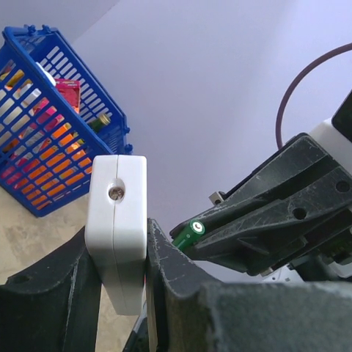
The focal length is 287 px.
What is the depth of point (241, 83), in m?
0.758
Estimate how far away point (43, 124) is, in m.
0.444
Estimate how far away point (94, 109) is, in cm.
79.6
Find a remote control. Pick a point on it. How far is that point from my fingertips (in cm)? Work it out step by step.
Where the fingertips would meet: pixel (124, 225), depth ~ 14.8 cm
Remote control: pixel (115, 213), depth ~ 9.2 cm
Ahead = object depth - fingertip depth = 9.2 - 14.8 = -5.6 cm
Right of the fingertips ~ 0.0 cm
Down from the fingertips ~ -1.3 cm
Distance = sqrt(ahead**2 + right**2 + down**2) = sqrt((-5.6)**2 + 0.0**2 + (-1.3)**2) = 5.7 cm
